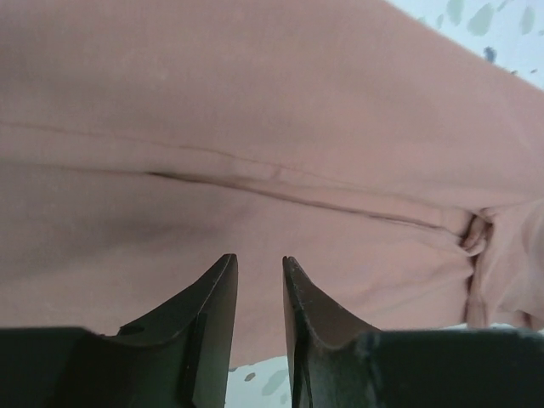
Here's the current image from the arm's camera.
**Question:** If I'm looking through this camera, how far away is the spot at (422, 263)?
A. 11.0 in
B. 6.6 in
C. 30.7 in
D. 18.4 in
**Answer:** A

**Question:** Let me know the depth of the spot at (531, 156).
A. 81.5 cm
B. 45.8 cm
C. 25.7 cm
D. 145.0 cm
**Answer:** C

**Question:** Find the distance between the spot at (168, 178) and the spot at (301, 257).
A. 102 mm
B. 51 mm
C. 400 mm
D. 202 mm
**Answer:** A

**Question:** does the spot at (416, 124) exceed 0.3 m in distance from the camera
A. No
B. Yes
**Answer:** A

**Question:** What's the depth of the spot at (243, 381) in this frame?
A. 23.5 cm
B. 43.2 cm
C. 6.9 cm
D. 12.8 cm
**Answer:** A

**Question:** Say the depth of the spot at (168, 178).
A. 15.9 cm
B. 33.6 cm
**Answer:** A

